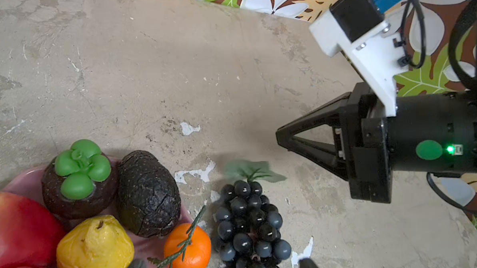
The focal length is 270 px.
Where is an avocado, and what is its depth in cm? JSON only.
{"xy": [148, 189], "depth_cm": 23.7}
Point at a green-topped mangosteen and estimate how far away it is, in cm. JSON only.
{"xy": [78, 178], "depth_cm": 21.6}
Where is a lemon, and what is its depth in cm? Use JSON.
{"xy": [94, 251], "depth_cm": 19.8}
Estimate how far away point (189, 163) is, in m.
0.349
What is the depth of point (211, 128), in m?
0.399
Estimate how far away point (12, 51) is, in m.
0.337
